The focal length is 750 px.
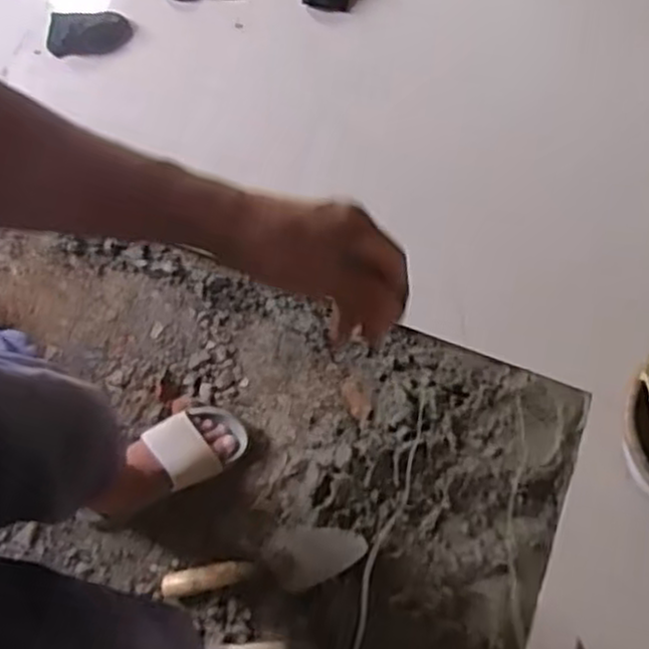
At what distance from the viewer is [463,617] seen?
1.16 meters

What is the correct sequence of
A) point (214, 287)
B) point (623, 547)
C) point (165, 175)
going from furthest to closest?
1. point (214, 287)
2. point (623, 547)
3. point (165, 175)

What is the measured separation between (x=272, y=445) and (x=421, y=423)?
242 mm

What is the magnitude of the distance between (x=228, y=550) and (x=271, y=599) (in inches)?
3.79

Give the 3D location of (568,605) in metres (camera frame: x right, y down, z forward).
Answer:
(0.366, 0.413, 1.157)

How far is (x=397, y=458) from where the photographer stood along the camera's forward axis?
120.5 centimetres

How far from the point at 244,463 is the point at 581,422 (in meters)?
0.54

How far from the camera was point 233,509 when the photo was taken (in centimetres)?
123.5

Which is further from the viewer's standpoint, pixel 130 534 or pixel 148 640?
pixel 130 534

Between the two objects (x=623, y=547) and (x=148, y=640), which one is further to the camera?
(x=623, y=547)

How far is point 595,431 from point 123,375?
77.1 centimetres

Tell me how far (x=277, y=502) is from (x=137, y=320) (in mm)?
382

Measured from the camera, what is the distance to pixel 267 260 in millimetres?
427

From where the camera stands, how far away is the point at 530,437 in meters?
1.21

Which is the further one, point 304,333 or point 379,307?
point 304,333

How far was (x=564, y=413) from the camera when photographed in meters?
1.21

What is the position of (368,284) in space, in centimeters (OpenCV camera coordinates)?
(2.6, -2.5, 44.4)

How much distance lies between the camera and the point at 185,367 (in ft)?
4.22

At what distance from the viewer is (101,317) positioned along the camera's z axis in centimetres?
131.3

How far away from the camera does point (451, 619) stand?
115.7 cm

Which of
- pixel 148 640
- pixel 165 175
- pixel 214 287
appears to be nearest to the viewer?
pixel 165 175

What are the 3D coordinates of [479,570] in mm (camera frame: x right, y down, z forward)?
(238, 365, 1178)

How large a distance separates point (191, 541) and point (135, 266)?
0.46 m
